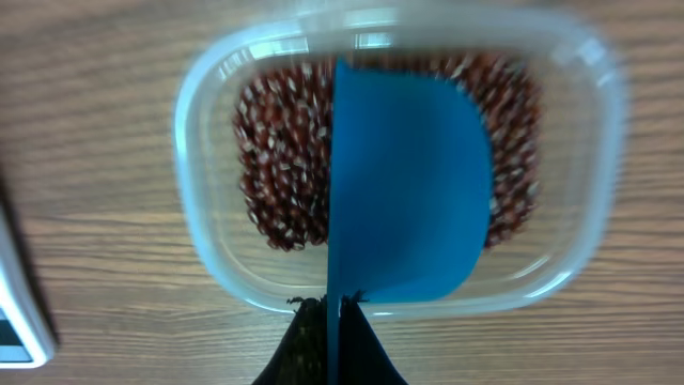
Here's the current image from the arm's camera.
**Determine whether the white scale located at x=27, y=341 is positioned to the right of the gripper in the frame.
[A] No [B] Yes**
A

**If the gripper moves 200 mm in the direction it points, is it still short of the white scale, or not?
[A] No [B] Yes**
A

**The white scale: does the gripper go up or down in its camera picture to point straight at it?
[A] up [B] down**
B

